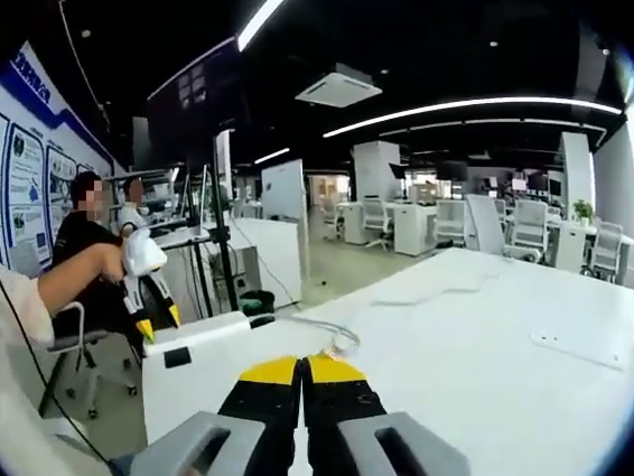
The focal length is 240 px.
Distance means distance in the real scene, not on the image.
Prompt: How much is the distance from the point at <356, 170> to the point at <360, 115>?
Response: 4.2 ft

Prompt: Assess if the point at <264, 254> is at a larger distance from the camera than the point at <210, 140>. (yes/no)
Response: yes

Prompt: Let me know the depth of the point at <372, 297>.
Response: 1.8 ft

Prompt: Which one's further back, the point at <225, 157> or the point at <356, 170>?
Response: the point at <356, 170>

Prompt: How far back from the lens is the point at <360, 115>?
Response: 13.8 ft

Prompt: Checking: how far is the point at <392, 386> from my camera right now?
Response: 0.9 ft

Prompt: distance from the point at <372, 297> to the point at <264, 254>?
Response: 4.9 ft

